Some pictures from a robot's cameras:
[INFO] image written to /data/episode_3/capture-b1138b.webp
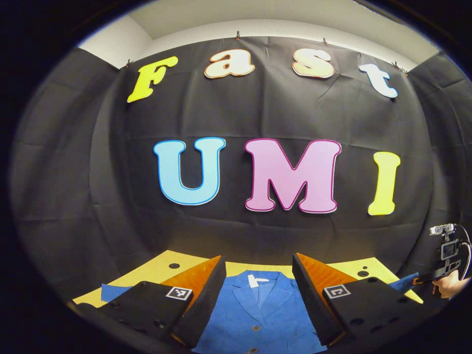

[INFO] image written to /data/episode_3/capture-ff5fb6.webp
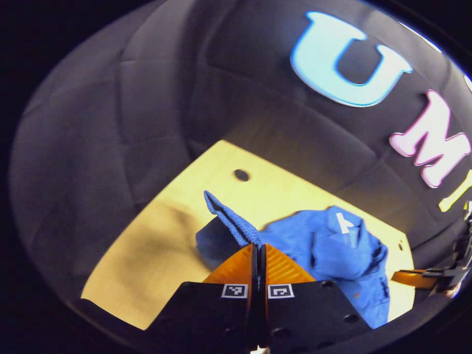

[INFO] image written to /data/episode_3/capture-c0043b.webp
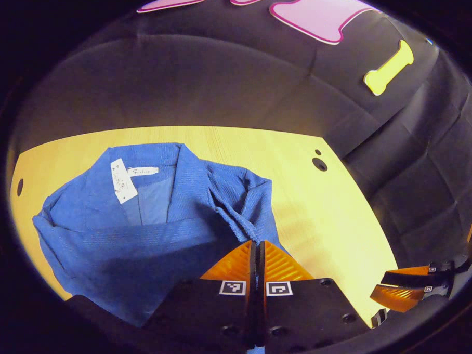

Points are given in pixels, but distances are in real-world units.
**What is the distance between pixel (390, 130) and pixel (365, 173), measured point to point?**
Approx. 0.232 metres

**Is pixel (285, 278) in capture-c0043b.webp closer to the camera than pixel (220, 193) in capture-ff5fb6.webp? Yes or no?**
Yes

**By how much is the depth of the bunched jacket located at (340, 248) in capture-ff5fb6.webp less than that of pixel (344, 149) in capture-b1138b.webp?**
0.175 metres

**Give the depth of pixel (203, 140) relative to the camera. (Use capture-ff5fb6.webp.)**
Approx. 0.606 metres

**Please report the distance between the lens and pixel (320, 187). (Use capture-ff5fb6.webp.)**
Approx. 0.540 metres

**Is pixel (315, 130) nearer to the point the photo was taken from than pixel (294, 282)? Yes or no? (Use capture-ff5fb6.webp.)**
No

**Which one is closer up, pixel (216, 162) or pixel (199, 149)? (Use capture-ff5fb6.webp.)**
Pixel (216, 162)

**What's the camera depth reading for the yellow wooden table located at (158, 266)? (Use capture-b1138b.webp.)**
Approx. 0.573 metres

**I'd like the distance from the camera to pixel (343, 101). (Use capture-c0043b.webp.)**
Approx. 0.335 metres

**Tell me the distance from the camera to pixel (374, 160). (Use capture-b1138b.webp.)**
Approx. 0.452 metres

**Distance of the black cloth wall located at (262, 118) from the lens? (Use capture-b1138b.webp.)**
Approx. 0.567 metres

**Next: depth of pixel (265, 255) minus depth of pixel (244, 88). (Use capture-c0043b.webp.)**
Approx. -0.168 metres

